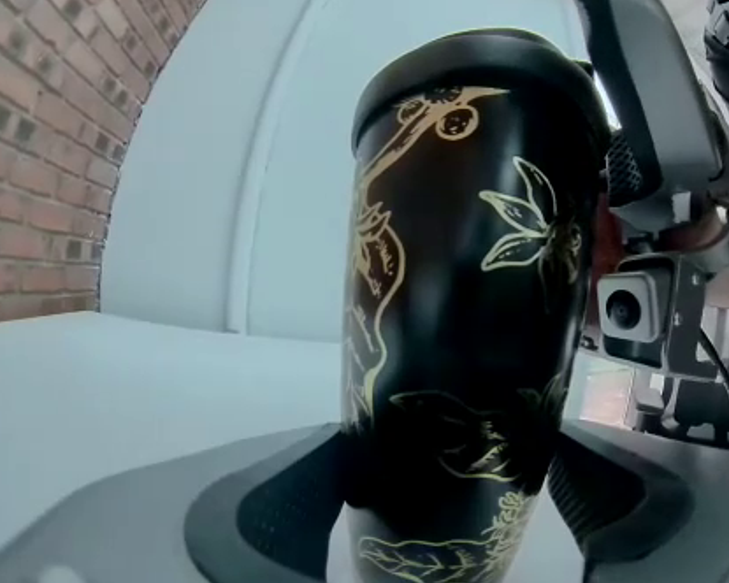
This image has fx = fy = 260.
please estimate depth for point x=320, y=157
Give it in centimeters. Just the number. 59.1
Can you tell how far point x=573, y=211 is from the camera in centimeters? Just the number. 6.2
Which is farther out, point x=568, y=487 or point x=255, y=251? point x=255, y=251
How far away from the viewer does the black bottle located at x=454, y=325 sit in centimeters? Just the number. 6.7
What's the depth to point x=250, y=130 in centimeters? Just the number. 58.0
